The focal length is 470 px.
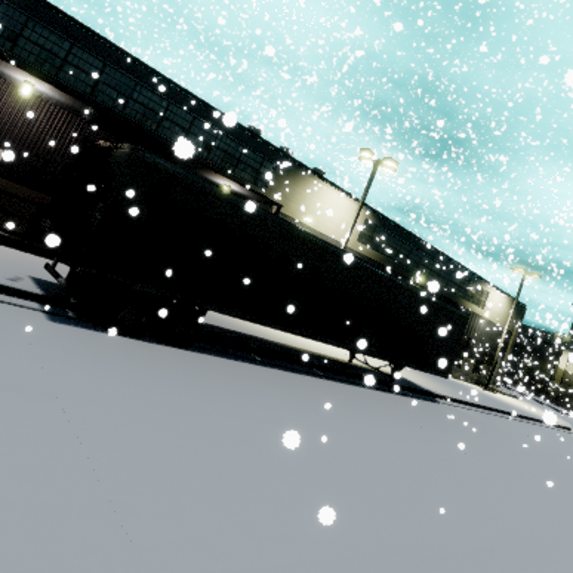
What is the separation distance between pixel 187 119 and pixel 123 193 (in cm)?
1128

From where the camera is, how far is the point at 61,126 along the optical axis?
1947 cm

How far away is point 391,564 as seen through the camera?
5651 millimetres

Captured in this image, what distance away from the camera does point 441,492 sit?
8791 mm

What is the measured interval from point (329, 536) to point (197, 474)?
168 centimetres

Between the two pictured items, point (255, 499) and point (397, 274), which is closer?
point (255, 499)

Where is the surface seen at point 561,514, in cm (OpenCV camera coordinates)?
(604, 490, 1033)

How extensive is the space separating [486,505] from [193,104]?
1727 cm

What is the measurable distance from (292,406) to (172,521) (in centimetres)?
589

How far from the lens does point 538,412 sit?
3434 cm

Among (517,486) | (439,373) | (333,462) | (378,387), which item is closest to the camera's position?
(333,462)

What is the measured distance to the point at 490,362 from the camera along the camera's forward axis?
130ft

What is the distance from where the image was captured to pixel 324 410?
11419 mm

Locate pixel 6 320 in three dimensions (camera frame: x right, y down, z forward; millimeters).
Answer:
(-4812, 507, 9172)

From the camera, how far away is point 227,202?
38.2 ft

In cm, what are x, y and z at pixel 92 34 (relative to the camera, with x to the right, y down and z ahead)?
(-696, -923, 1721)

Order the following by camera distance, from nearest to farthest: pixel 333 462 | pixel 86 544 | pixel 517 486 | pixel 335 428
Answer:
pixel 86 544 → pixel 333 462 → pixel 335 428 → pixel 517 486

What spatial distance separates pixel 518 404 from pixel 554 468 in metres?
20.1

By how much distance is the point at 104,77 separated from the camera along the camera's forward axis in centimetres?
1807

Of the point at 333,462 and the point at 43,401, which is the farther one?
the point at 333,462

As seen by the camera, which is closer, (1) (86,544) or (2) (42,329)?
(1) (86,544)

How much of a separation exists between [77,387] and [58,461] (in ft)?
7.16

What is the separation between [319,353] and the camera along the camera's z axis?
18735mm
